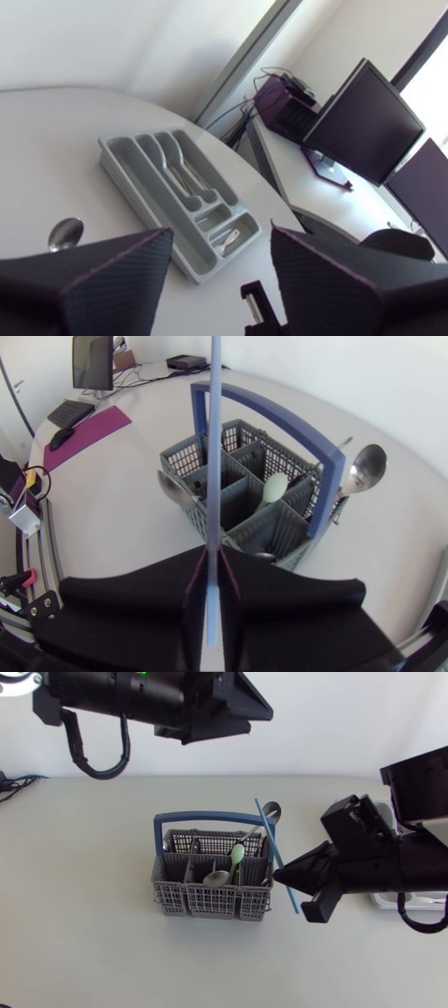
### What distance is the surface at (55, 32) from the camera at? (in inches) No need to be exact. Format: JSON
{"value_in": 23}

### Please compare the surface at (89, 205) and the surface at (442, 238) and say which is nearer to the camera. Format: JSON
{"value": "surface at (89, 205)"}

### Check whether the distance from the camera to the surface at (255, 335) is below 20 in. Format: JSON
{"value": true}

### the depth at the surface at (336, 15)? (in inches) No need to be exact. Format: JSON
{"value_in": 74}

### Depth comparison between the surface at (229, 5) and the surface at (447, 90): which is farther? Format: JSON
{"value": "surface at (447, 90)"}

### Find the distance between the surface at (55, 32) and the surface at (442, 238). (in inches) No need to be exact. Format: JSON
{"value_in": 82}

